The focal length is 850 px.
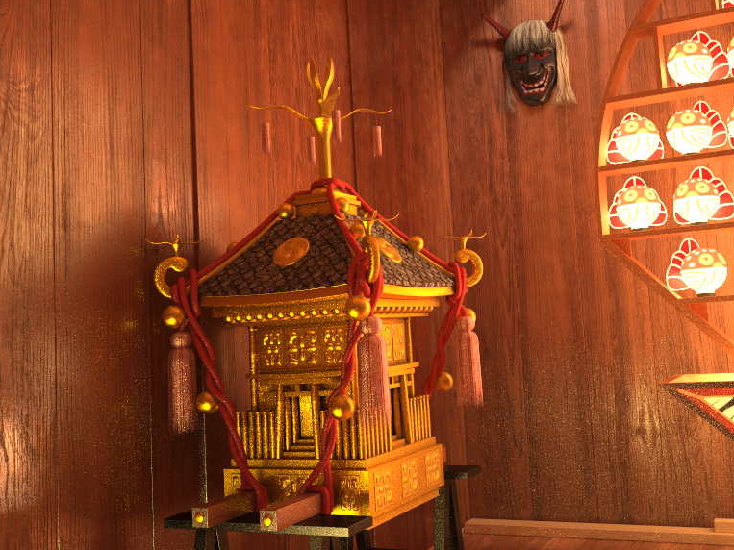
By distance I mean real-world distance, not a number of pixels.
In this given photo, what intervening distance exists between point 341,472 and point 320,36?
1.51m

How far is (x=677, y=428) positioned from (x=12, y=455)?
233cm

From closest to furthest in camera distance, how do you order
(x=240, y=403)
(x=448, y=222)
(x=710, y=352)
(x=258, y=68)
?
1. (x=240, y=403)
2. (x=258, y=68)
3. (x=710, y=352)
4. (x=448, y=222)

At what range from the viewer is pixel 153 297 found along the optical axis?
80.0 inches

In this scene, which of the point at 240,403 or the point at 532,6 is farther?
the point at 532,6

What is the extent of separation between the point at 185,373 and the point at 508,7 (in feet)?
7.44

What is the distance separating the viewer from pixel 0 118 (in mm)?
1709

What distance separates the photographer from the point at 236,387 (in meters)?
2.27

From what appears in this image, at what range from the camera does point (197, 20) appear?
87.6 inches

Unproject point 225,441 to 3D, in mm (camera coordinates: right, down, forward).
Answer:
(-352, 418, 2201)

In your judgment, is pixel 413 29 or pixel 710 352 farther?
pixel 413 29

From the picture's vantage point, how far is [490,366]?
3496 millimetres

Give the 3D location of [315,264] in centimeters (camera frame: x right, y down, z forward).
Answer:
(-11, -2, 190)

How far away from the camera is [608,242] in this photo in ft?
8.68

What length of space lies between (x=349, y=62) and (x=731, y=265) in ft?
5.16

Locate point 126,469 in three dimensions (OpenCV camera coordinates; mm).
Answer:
(-518, 421, 1925)

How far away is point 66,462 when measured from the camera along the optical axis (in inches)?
70.5

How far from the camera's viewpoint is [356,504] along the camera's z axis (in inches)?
72.4

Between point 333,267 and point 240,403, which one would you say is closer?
point 333,267

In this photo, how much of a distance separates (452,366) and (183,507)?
5.31ft

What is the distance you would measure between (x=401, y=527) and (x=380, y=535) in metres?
0.17

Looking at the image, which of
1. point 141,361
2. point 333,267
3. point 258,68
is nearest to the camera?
point 333,267

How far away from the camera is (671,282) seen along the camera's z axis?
261 cm
